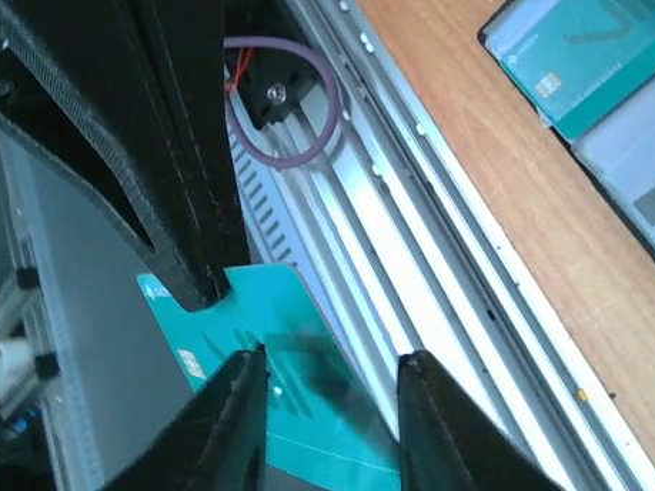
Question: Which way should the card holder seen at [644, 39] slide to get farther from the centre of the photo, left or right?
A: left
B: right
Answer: B

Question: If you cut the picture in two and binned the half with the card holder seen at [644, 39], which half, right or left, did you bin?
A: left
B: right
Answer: B

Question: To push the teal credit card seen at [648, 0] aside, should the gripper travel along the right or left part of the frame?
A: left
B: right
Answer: B

